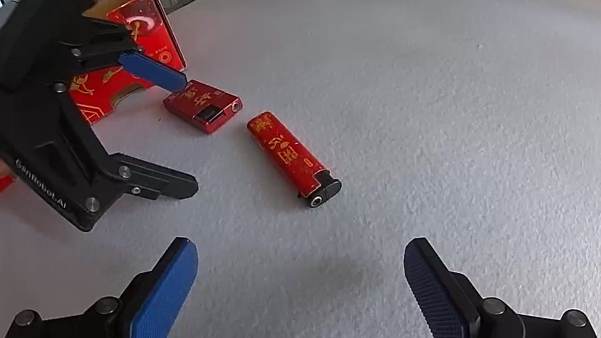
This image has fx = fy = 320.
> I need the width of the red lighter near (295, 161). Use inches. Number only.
0.7
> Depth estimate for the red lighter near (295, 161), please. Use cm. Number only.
16.1
